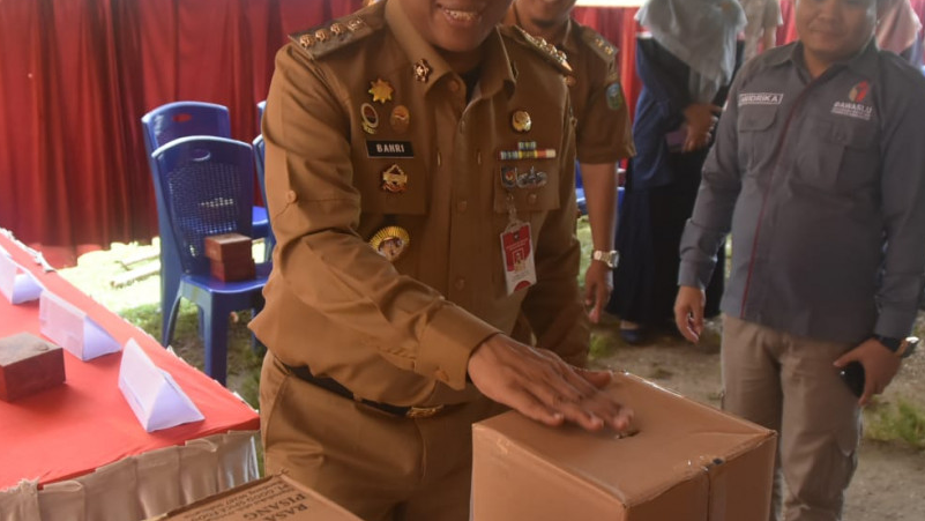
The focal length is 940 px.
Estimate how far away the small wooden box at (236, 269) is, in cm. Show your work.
Edge pixels: (209, 271), (257, 270)
Actual size ≈ 18.1 cm
Size in the image = √((257 - 209)² + (271 - 270)²) = 48 px
Distance from the camera = focal length × actual size / size in the image = 940 × 18.1 / 48 = 354.5 cm
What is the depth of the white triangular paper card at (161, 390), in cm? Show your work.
Edge pixels: (129, 339), (198, 422)
Actual size ≈ 21.2 cm
Size in the image = √((198 - 129)² + (422 - 339)²) = 108 px
Distance from the camera = focal length × actual size / size in the image = 940 × 21.2 / 108 = 184.5 cm
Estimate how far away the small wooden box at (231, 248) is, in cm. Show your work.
Edge pixels: (204, 247), (252, 249)
Actual size ≈ 18.0 cm
Size in the image = √((252 - 204)² + (249 - 247)²) = 48 px
Distance from the camera = focal length × actual size / size in the image = 940 × 18.0 / 48 = 352.5 cm
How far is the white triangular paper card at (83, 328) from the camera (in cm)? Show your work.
Edge pixels: (40, 296), (120, 351)
Actual size ≈ 22.1 cm
Size in the image = √((120 - 40)² + (351 - 296)²) = 97 px
Distance from the camera = focal length × actual size / size in the image = 940 × 22.1 / 97 = 214.2 cm
